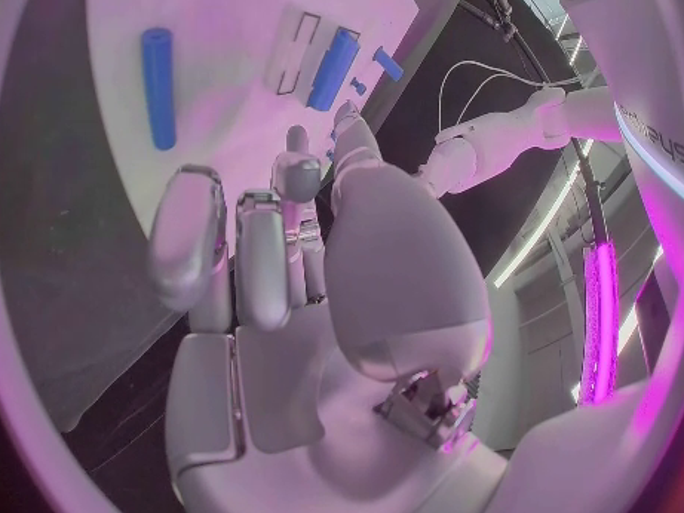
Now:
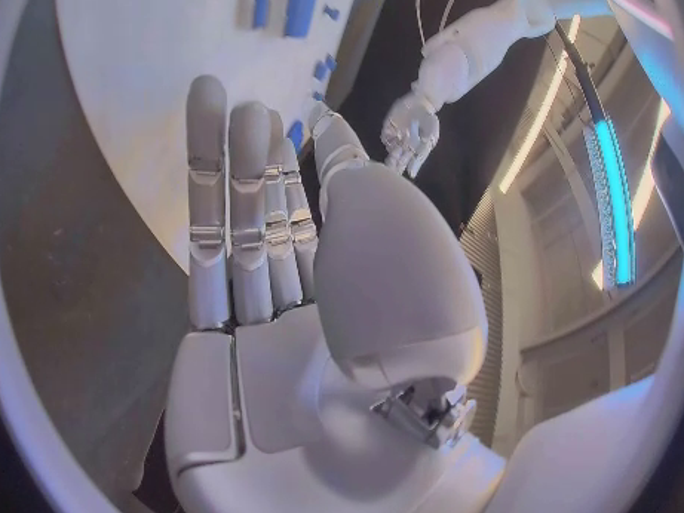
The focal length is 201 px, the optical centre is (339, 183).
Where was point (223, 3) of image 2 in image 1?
[255, 63]
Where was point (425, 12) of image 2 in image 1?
[446, 103]
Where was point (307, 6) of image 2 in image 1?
[334, 83]
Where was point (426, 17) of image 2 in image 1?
[446, 108]
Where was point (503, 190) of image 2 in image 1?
[497, 285]
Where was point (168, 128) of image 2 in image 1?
[181, 159]
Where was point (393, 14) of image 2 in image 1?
[417, 95]
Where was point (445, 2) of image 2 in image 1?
[468, 97]
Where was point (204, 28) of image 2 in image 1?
[232, 82]
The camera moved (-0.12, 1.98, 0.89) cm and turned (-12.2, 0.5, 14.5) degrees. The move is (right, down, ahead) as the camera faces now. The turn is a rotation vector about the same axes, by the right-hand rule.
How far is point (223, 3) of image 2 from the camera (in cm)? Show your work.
Same point in image 1: (255, 63)
Lens distortion: too large to triangulate
Estimated depth ≈ 9.6 cm
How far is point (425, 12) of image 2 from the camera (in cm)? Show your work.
Same point in image 1: (446, 103)
Lens distortion: too large to triangulate
Estimated depth ≈ 60.2 cm
